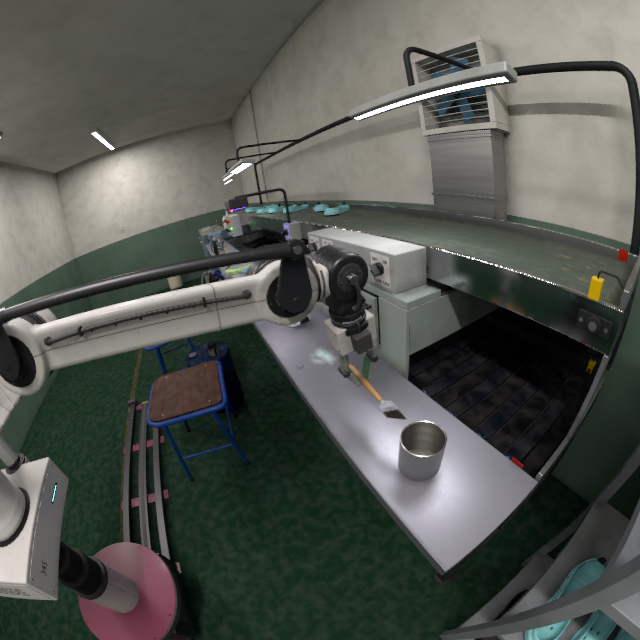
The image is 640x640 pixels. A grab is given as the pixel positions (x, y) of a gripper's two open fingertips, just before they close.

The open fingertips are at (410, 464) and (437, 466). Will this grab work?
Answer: No

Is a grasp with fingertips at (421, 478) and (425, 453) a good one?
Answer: Yes

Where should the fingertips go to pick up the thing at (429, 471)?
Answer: [[395, 455], [444, 463]]

